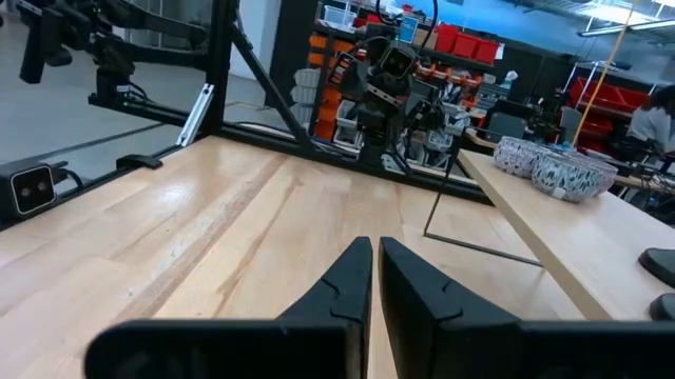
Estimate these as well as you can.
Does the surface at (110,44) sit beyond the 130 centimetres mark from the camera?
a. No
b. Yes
a
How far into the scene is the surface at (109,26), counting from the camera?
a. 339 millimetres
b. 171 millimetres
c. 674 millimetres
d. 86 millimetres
c
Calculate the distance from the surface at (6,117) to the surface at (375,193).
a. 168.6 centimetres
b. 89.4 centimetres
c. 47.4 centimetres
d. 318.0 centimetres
d
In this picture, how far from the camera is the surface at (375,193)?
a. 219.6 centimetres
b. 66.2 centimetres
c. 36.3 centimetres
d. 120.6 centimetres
b
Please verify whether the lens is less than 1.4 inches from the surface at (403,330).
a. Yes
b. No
b
